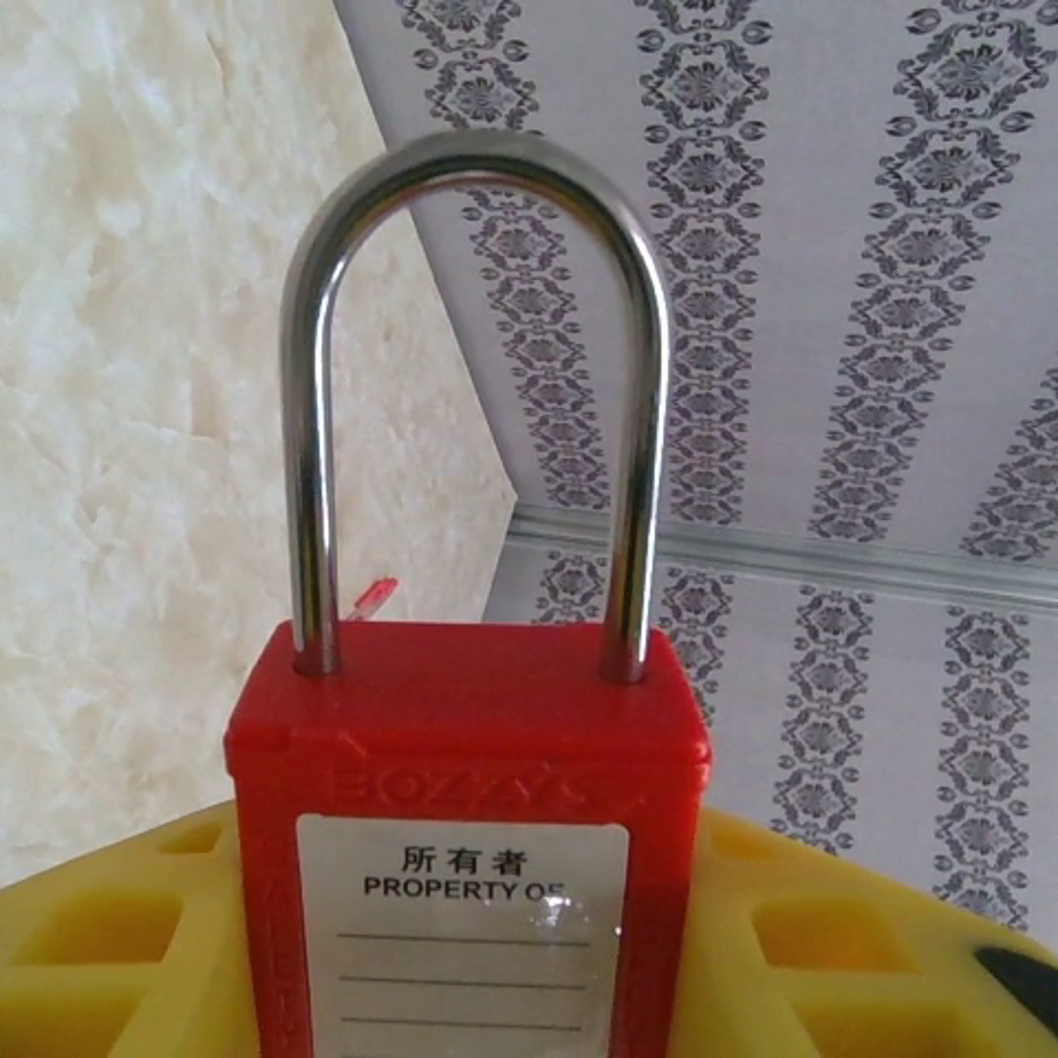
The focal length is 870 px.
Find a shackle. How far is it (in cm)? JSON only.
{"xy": [448, 159], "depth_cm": 6.8}
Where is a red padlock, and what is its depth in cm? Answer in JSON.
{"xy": [466, 799], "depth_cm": 7.1}
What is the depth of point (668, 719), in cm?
7.2
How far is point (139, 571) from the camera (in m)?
0.401
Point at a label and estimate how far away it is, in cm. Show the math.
Pixel: (461, 937)
Edges: (307, 936), (618, 936)
Apparent size = 618 − 307 = 311 px
True size ≈ 2.7 cm
Depth = focal length × true size ÷ apparent size = 870 × 2.7 ÷ 311 = 7.6 cm
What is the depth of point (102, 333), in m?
0.359
